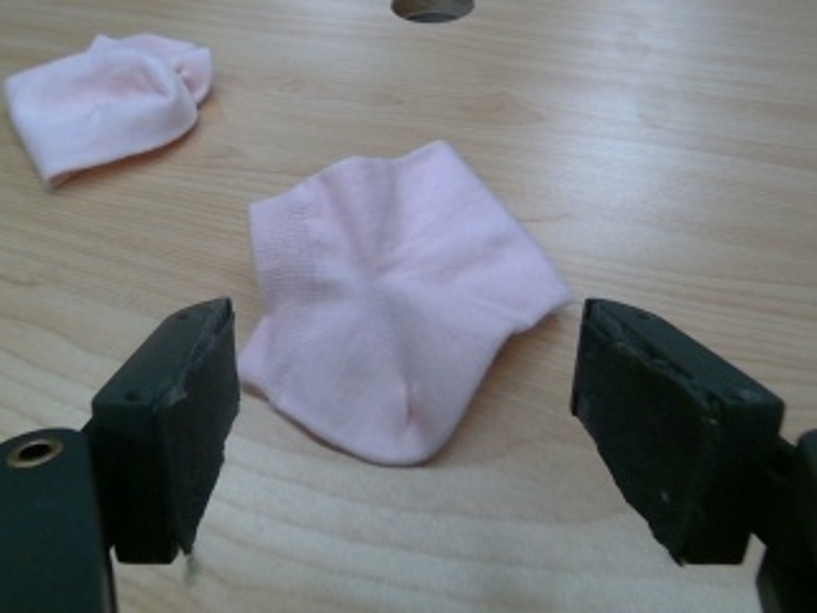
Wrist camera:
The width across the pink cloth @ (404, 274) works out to 88 mm.
